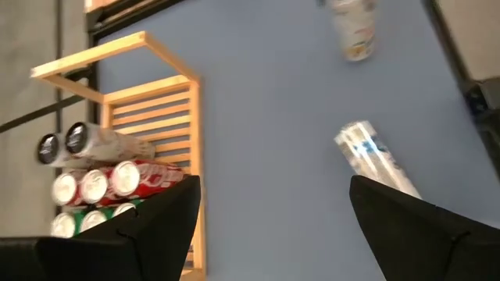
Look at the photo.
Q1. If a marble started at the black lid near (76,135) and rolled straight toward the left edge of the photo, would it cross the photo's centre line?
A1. No

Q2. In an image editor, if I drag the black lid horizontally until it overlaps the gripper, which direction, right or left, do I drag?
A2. Right

